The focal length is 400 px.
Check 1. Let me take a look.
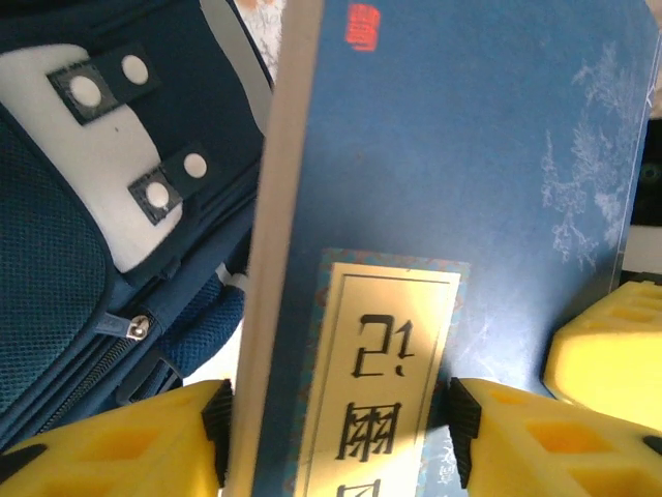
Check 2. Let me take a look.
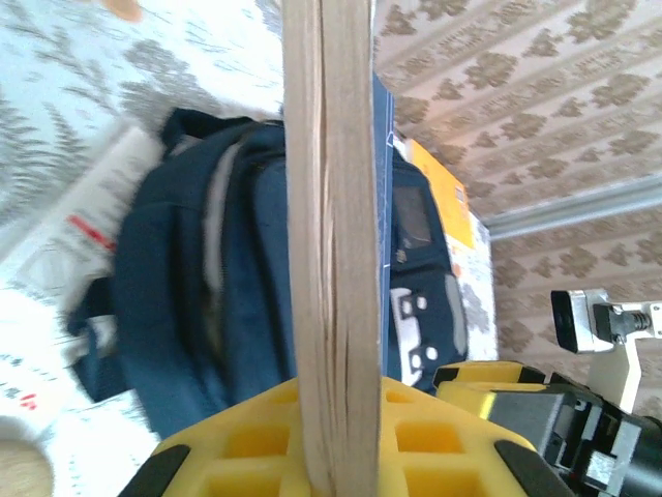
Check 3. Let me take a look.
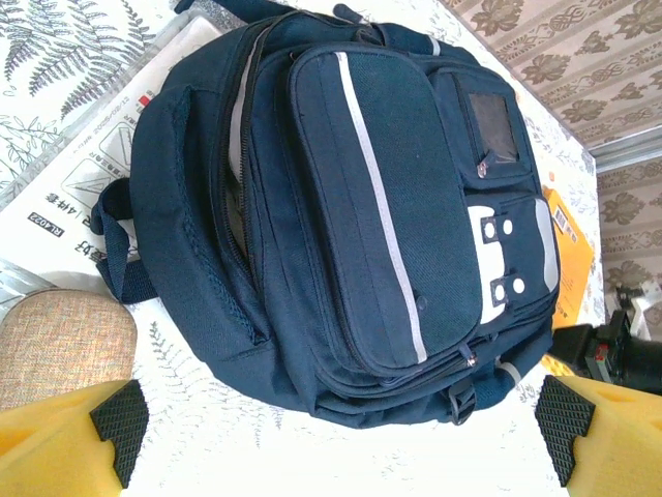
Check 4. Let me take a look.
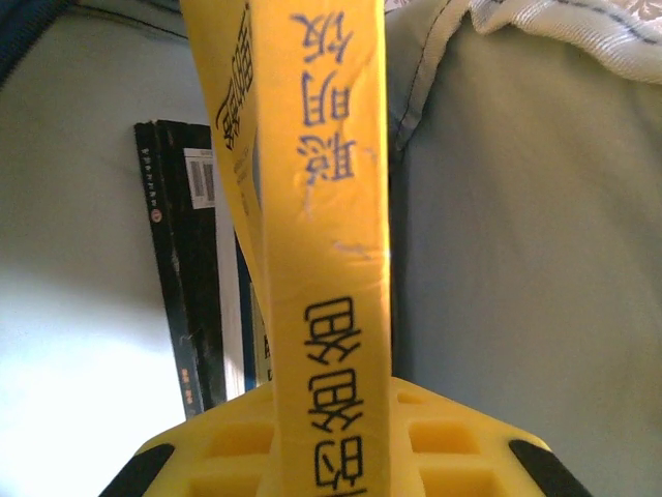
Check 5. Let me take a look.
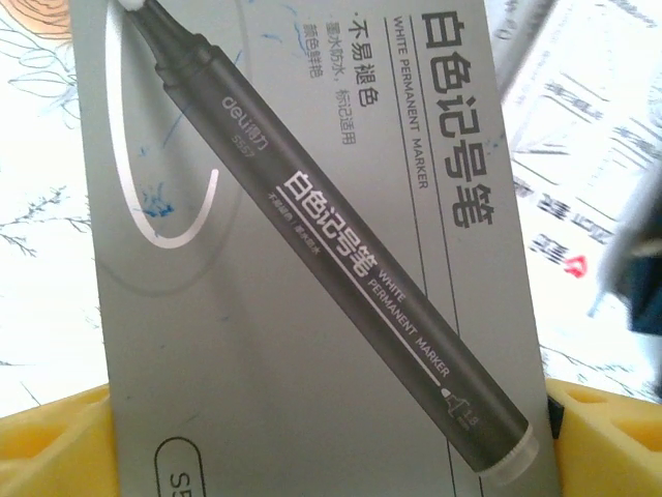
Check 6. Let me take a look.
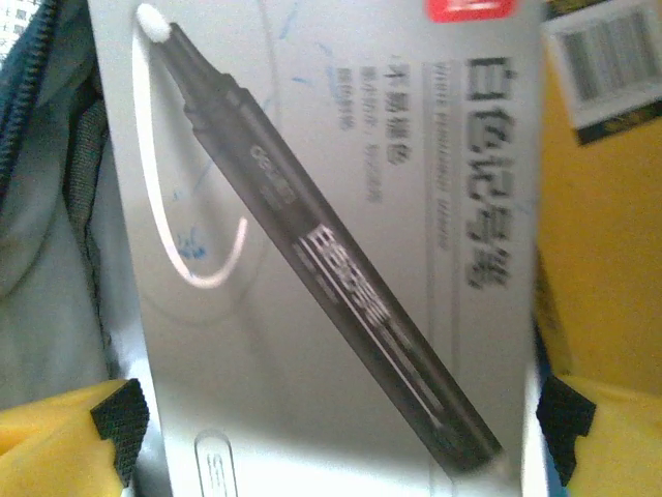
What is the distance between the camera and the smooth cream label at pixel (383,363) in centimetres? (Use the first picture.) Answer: 8.0 cm
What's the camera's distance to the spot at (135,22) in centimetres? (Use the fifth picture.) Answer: 7.6 cm
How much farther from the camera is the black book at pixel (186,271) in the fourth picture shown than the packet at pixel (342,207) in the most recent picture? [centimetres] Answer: 10.6 cm
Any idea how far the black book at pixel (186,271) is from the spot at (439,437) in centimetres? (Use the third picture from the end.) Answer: 14.6 cm
